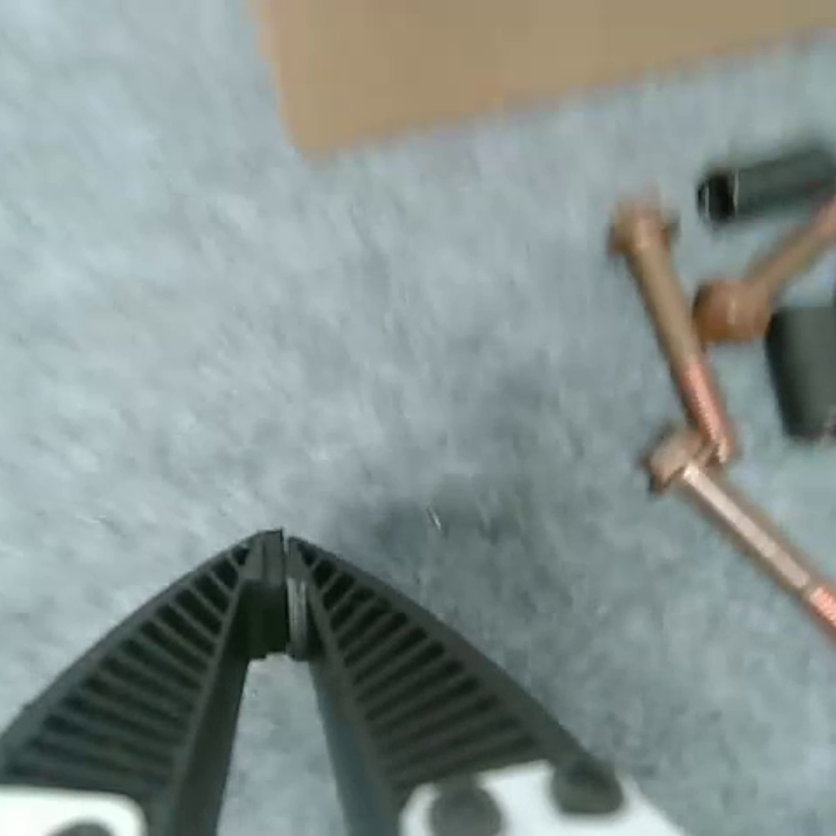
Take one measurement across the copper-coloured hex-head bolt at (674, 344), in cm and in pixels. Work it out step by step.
Physical size ≈ 6.7 cm
Opposite edges: (633, 202), (699, 429)
Size in pixels = sqrt((699 - 633)^2 + (429 - 202)^2) = 236 px
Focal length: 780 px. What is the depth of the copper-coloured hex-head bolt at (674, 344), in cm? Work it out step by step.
Distance = focal length * physical size / size in pixels = 780 * 6.7 / 236 = 22.1 cm
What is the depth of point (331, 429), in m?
0.215
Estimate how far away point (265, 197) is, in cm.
24.6
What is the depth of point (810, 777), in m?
0.181
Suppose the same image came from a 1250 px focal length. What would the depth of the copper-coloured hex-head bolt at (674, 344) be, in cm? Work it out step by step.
Distance = focal length * physical size / size in pixels = 1250 * 6.7 / 236 = 35.5 cm
